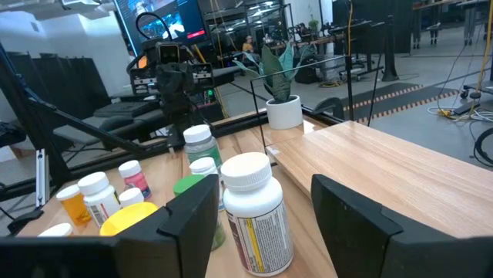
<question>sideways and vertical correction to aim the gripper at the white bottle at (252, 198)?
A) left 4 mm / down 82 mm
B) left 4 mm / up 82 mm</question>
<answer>A</answer>
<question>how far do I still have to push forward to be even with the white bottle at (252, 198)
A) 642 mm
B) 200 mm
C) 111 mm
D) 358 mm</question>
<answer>C</answer>
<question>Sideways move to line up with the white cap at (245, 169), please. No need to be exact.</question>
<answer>Left 10 mm.</answer>
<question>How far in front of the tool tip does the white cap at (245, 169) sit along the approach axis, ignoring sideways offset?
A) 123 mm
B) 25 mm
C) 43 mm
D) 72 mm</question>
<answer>A</answer>
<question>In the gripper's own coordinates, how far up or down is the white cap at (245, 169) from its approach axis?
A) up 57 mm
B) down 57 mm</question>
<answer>B</answer>
